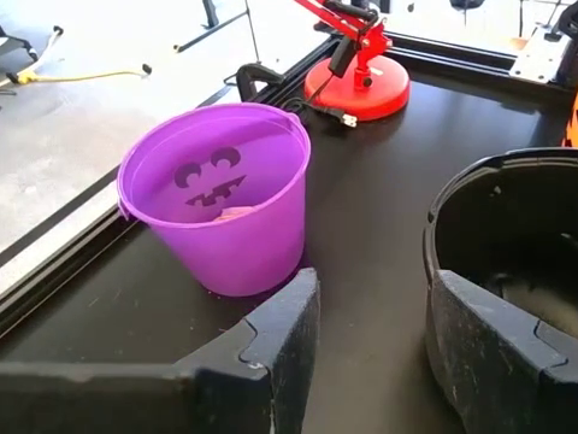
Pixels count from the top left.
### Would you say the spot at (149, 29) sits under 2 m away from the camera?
nope

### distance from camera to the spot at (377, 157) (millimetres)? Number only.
456

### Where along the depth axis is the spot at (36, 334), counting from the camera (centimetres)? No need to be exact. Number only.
36

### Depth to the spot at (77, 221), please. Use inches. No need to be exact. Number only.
68

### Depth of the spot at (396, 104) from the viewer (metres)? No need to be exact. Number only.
0.50

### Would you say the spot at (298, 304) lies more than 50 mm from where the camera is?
yep

